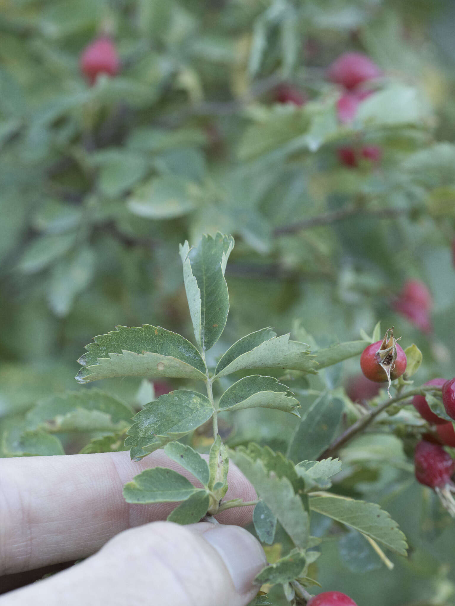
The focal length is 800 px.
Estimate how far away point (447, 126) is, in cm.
45.2
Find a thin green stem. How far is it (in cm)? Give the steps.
Position in the image: (370, 419)
Edges: (319, 457), (431, 386)
Size in pixels = sqrt((431 - 319)**2 + (457 - 386)**2) = 133 px
Physical size ~ 3.2 cm
Depth = focal length * physical size / size in pixels = 800 * 3.2 / 133 = 19.2 cm
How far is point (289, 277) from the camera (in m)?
0.365
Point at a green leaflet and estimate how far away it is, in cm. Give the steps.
Position in the image: (140, 356)
Edges: (78, 359), (199, 354)
Size in pixels = sqrt((199 - 78)**2 + (359 - 354)**2) = 121 px
Physical size ~ 2.7 cm
Depth = focal length * physical size / size in pixels = 800 * 2.7 / 121 = 17.9 cm
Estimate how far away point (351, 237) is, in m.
0.359
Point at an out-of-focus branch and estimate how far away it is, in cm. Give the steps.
Position in the image: (339, 217)
Edges: (273, 231), (408, 209)
Size in pixels = sqrt((408 - 273)**2 + (231 - 209)**2) = 137 px
Physical size ~ 5.7 cm
Depth = focal length * physical size / size in pixels = 800 * 5.7 / 137 = 33.3 cm
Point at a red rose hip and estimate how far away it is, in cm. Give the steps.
Position in the image: (383, 360)
Edges: (371, 380), (396, 339)
Size in pixels = sqrt((396 - 371)**2 + (380 - 339)**2) = 48 px
Physical size ~ 1.1 cm
Depth = focal length * physical size / size in pixels = 800 * 1.1 / 48 = 18.3 cm
